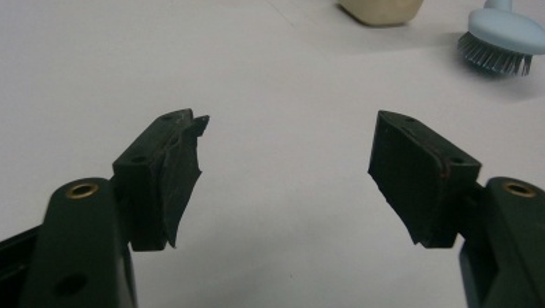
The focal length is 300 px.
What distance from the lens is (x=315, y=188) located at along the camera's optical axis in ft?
0.559

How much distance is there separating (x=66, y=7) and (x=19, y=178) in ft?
0.677

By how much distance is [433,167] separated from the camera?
80mm

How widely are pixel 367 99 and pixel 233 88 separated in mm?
107

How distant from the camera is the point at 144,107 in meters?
0.195

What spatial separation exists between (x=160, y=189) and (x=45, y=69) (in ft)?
0.652

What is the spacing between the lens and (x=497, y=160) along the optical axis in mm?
210

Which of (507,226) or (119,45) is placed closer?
(507,226)

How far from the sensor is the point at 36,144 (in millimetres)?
163

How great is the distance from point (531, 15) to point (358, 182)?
0.490 m

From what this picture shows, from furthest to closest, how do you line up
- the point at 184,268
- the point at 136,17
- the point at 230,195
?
the point at 136,17
the point at 230,195
the point at 184,268

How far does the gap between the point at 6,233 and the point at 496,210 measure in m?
0.179

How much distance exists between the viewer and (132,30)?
261mm

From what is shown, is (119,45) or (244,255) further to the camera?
(119,45)

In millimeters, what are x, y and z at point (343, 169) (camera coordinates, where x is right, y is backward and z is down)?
(43, -183, 9)

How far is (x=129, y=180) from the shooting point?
74 millimetres

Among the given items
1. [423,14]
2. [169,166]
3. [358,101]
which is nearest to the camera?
[169,166]

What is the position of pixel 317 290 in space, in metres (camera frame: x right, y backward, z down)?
(0.020, -0.131, 0.060)

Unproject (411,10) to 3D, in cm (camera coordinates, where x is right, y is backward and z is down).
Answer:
(15.7, -33.3, -16.3)

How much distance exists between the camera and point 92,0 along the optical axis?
0.948ft

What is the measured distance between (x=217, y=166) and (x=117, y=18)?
202mm

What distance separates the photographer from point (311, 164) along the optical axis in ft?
0.596

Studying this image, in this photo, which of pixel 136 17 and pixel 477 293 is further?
pixel 136 17
